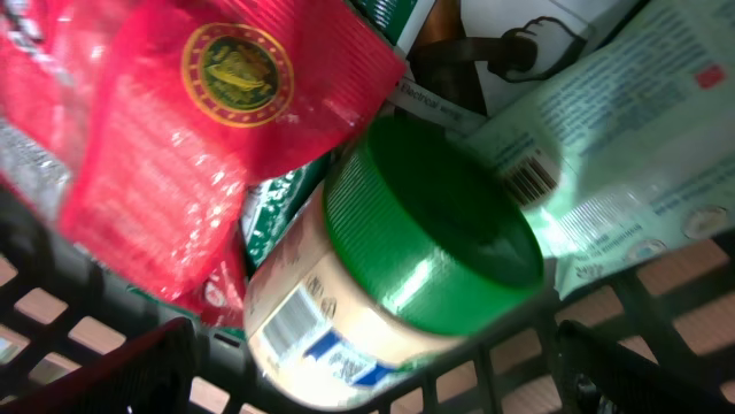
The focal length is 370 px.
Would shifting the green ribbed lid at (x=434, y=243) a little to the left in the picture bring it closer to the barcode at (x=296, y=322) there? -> yes
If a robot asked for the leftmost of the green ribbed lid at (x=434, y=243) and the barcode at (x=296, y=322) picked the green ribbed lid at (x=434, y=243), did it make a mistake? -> yes
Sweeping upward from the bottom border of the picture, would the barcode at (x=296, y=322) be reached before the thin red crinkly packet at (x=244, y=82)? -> yes
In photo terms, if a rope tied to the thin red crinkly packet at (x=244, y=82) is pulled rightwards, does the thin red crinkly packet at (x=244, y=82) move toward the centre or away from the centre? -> toward the centre
